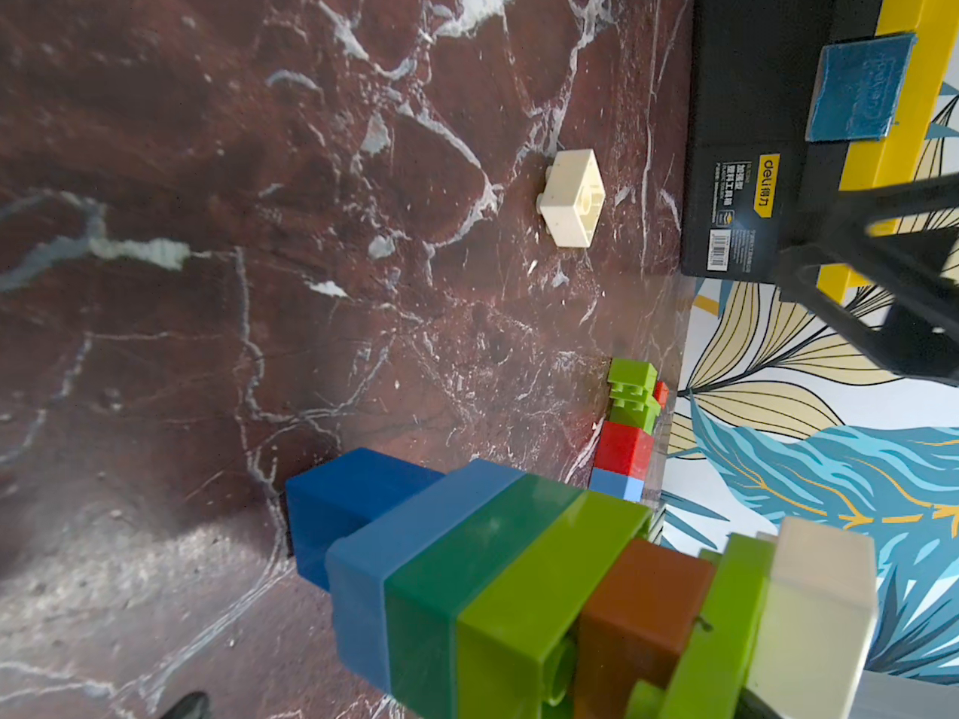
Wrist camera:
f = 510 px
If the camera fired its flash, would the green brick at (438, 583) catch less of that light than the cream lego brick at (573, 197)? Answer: no
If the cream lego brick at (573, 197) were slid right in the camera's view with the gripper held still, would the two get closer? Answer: no
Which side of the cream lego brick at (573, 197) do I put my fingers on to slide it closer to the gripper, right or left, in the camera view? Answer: right
